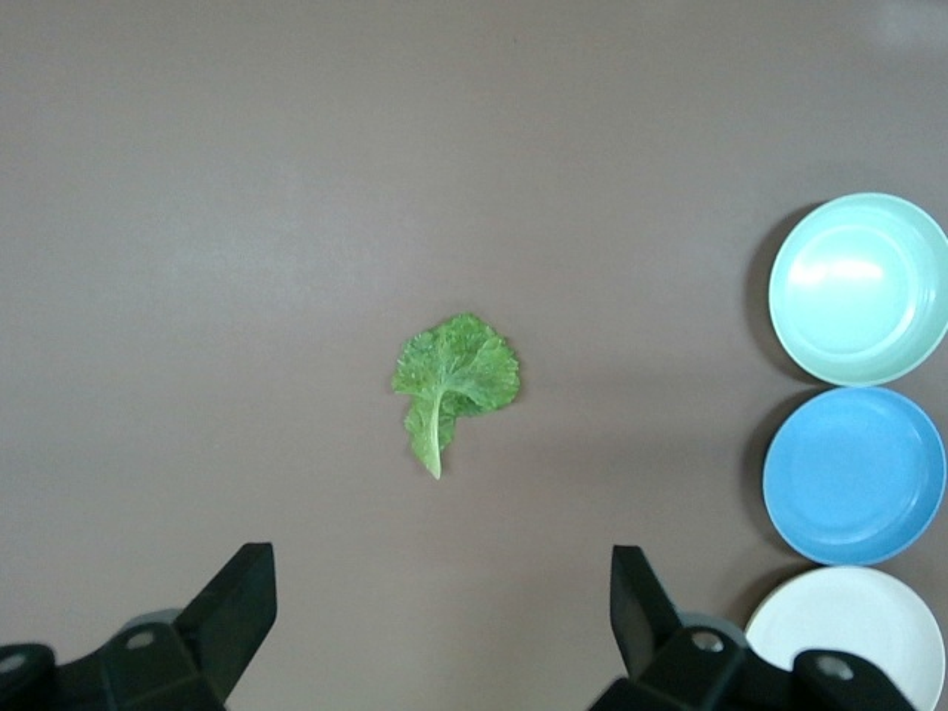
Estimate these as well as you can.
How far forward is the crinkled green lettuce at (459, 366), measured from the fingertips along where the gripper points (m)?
Approx. 0.440m
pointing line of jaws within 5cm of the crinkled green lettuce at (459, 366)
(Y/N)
Y
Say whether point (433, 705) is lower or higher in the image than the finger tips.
Lower
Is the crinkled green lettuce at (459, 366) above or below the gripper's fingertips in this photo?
Above
